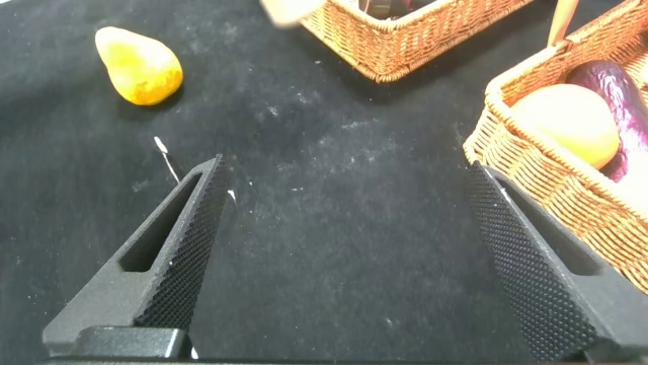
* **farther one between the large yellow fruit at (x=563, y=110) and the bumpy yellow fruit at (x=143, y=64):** bumpy yellow fruit
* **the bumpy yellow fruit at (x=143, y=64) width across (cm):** 6.6
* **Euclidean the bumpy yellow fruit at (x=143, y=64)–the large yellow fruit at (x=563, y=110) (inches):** 14.8
